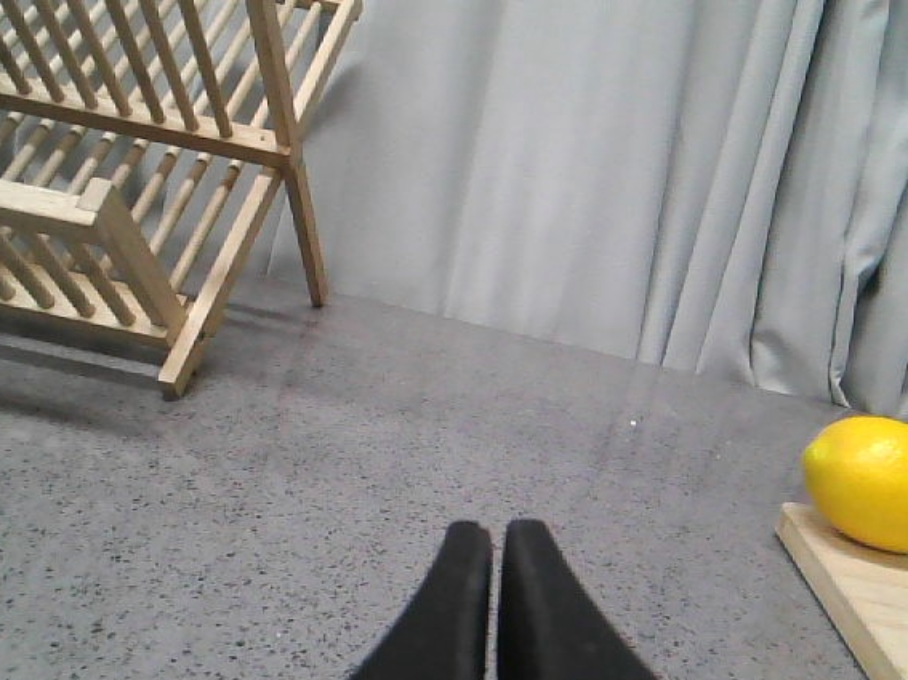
**Question:** Does the lemon lie closer than 70 cm to the tips of the claw? (yes/no)
**Answer:** yes

